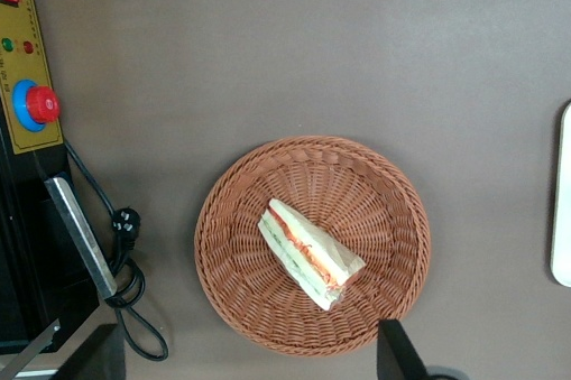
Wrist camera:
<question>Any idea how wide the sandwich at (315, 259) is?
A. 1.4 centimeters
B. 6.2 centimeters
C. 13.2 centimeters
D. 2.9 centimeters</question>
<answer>B</answer>
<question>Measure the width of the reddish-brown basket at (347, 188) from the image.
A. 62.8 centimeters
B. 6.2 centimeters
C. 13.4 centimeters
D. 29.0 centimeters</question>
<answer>D</answer>
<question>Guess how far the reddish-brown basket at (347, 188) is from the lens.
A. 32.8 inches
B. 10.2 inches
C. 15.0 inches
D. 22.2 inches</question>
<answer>D</answer>
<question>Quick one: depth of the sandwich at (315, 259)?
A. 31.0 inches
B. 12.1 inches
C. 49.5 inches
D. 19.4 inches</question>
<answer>D</answer>
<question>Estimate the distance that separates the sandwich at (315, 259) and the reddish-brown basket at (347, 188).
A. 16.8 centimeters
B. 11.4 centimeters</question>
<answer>B</answer>
